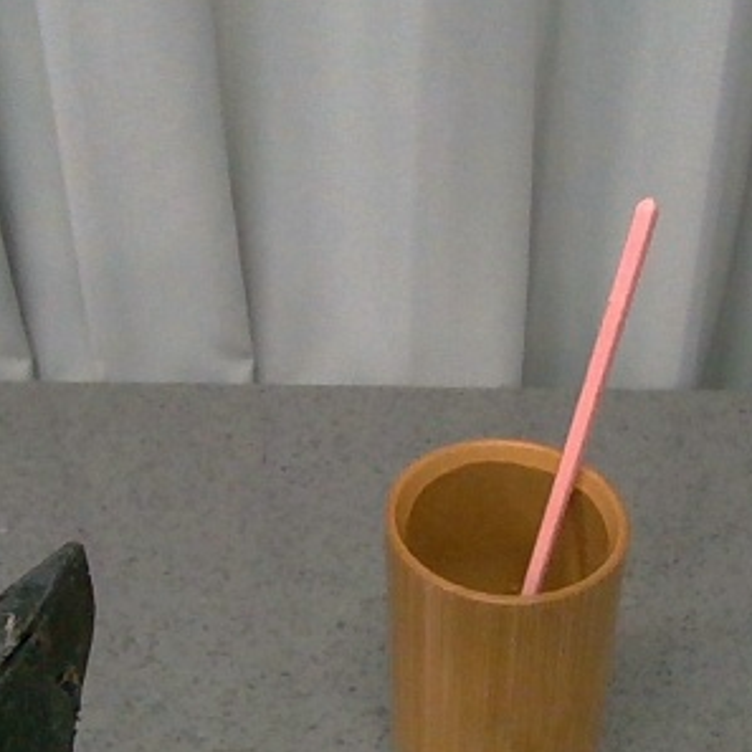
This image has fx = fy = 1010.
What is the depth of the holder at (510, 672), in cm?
33.8
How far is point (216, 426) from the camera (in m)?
0.599
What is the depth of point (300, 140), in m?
0.580
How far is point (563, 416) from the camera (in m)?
0.611
